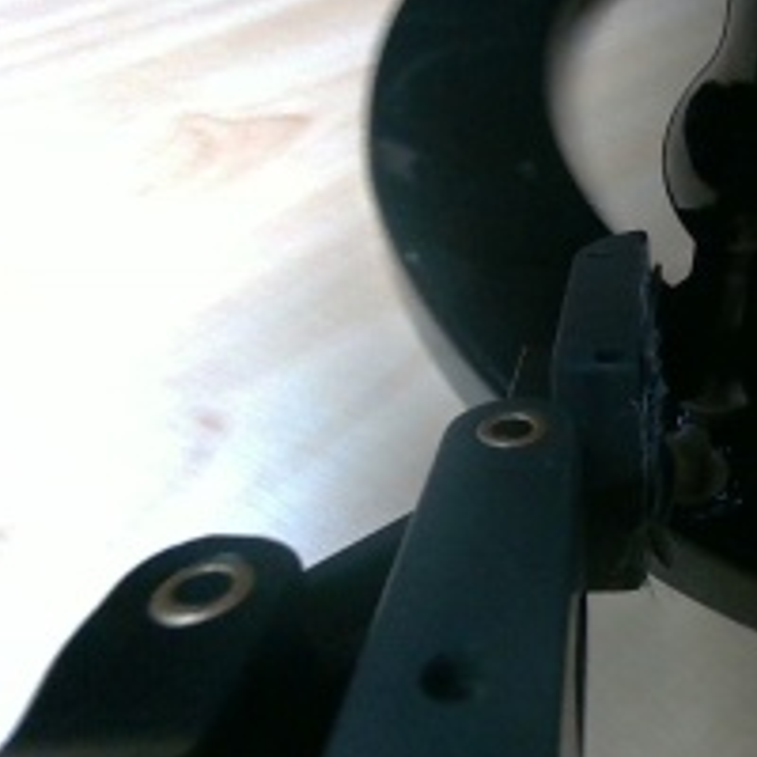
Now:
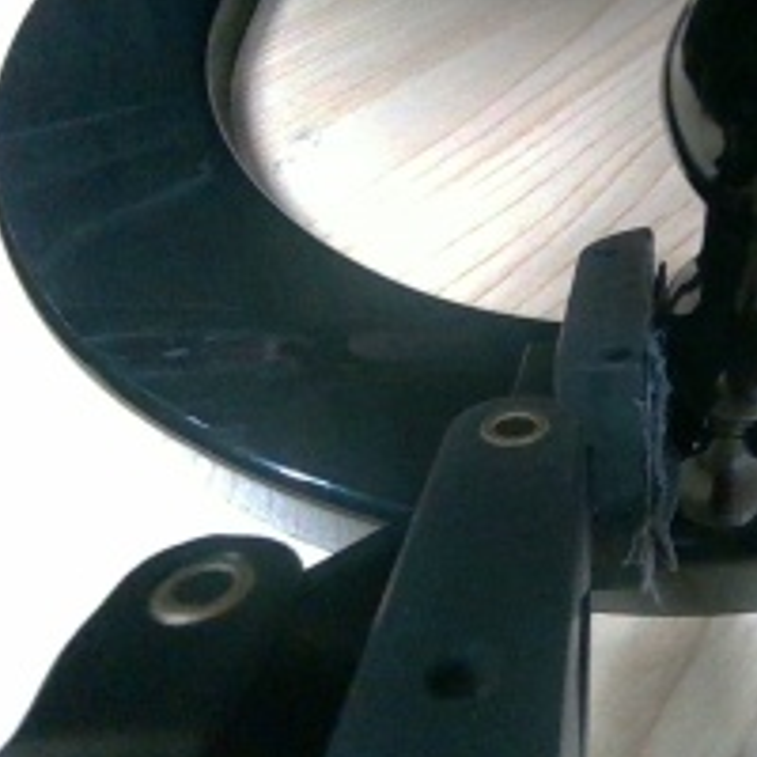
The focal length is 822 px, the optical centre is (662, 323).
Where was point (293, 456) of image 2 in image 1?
hidden
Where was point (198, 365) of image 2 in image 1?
hidden
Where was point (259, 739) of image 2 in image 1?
on the gripper
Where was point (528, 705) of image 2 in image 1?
on the gripper
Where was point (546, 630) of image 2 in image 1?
on the gripper
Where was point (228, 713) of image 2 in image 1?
on the gripper
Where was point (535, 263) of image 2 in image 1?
out of view
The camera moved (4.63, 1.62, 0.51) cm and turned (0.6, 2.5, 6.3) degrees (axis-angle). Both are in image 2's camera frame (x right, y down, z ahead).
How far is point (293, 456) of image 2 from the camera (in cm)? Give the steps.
In image 1: hidden, so can't triangulate
Depth by eye: about 9.9 cm
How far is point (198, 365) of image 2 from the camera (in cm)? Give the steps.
In image 1: hidden, so can't triangulate
Depth by eye: about 10.8 cm
